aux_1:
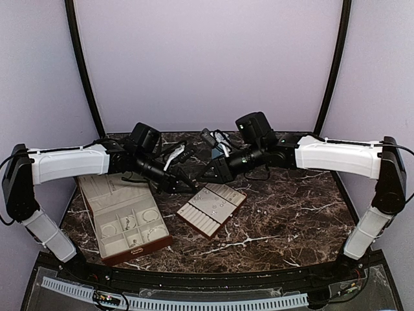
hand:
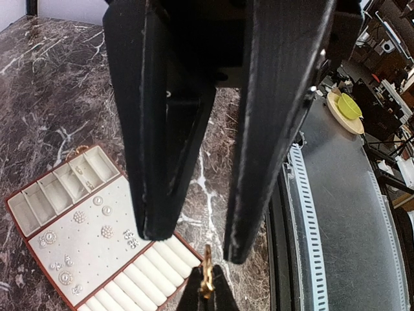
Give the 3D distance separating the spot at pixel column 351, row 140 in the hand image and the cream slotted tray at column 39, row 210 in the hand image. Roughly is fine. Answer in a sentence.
The estimated distance from the cream slotted tray at column 39, row 210 in the hand image to the spot at pixel column 351, row 140 in the hand image is 0.84 metres.

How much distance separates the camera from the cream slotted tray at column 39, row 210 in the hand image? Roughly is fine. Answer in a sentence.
The depth of the cream slotted tray at column 39, row 210 in the hand image is 0.21 metres.

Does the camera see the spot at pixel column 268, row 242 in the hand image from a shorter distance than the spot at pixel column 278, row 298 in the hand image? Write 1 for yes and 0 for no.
0

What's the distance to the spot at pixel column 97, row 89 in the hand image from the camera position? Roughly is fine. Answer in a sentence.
The spot at pixel column 97, row 89 in the hand image has a depth from the camera of 0.37 metres.

